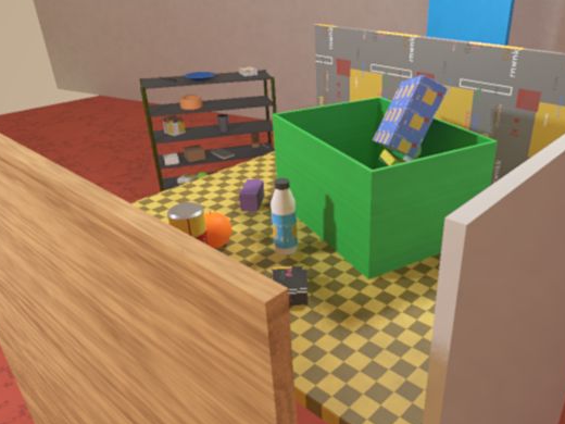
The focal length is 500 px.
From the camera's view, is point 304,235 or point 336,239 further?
point 304,235

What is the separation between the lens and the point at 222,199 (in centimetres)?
129.0

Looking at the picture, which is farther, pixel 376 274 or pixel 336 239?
pixel 336 239

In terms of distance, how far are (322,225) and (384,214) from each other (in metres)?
0.204

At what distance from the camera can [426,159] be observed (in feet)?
2.890

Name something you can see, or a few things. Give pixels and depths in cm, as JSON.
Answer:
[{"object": "bottle", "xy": [284, 219], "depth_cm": 99.7}, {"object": "block", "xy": [251, 195], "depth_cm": 120.2}, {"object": "box", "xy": [293, 283], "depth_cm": 89.8}]

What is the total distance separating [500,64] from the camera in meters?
1.170

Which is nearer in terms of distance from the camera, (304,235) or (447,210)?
(447,210)

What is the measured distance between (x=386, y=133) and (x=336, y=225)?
0.750 feet

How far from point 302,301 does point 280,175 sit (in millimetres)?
411

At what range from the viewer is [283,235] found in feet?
3.327

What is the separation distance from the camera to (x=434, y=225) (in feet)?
3.146

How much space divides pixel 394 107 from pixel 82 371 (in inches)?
30.57

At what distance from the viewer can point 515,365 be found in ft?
2.227

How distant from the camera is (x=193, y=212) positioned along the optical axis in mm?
958

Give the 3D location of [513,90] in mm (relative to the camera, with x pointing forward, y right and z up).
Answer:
(1166, 559, 295)

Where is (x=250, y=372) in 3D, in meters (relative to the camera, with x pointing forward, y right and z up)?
(0.369, -0.023, -0.117)

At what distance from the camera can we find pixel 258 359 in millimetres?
353
